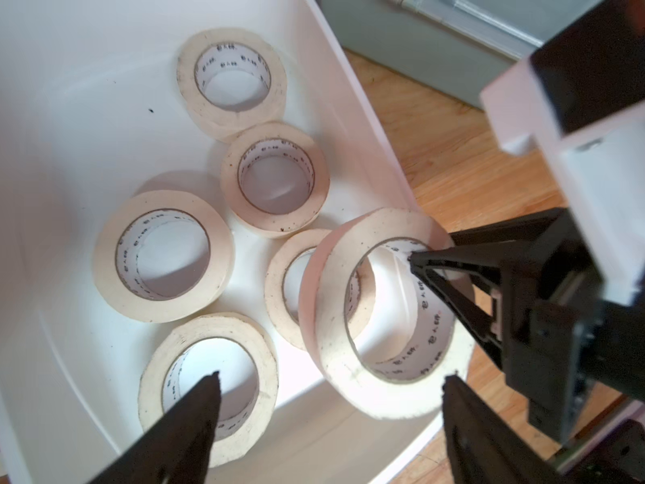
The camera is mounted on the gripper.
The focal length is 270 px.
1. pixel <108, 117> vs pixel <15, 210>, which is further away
Pixel <108, 117>.
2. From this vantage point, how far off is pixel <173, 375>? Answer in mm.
About 252 mm.
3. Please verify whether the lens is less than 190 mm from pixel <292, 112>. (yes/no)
No.
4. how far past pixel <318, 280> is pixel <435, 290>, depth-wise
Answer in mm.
About 25 mm.
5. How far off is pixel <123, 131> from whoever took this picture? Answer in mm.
About 295 mm.
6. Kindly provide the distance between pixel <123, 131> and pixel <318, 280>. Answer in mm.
About 287 mm.
